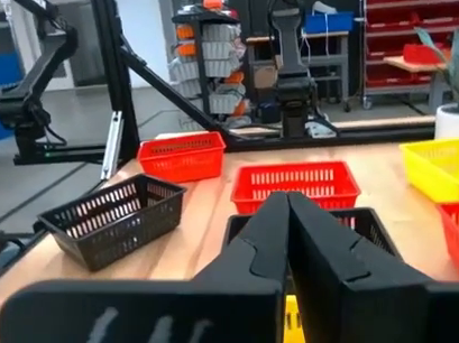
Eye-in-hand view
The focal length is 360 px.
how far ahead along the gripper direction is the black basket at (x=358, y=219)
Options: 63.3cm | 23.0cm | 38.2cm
23.0cm

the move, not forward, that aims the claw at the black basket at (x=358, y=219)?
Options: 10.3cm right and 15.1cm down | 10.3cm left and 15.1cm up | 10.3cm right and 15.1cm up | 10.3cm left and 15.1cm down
10.3cm right and 15.1cm down

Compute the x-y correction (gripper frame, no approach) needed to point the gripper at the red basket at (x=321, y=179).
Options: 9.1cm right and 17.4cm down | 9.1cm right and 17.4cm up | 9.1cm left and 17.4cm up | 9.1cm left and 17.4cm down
9.1cm right and 17.4cm down

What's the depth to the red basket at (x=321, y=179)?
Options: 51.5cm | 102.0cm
51.5cm

